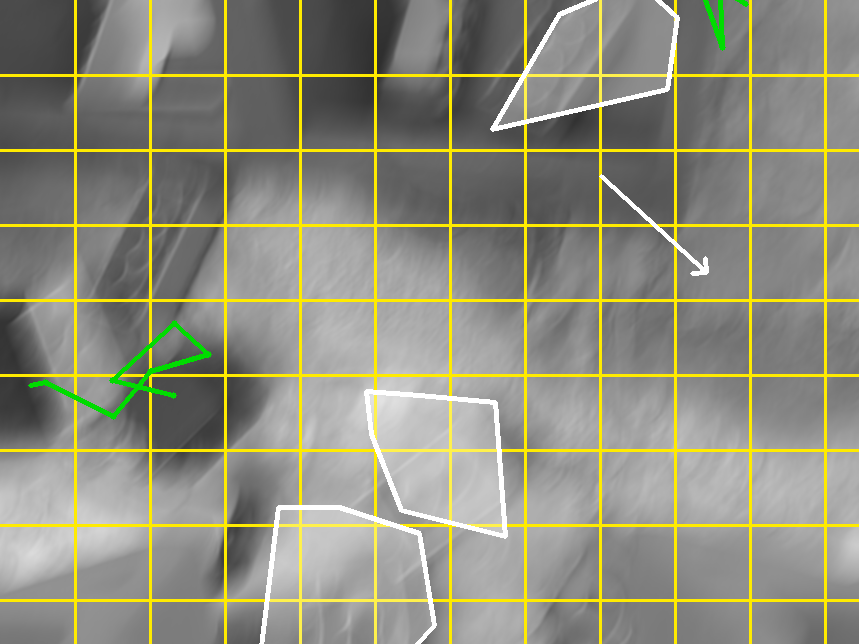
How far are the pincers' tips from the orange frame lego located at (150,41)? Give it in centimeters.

34.6 cm

